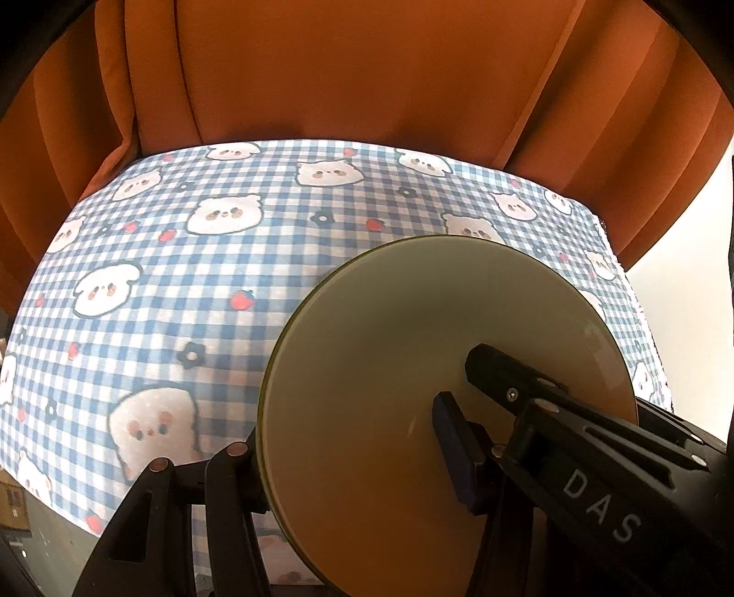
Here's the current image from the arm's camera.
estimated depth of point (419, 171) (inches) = 16.7
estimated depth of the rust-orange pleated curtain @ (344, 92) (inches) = 13.4
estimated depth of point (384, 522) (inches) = 3.2
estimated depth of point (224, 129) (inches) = 14.2
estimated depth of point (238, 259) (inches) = 10.6
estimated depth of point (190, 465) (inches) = 2.7
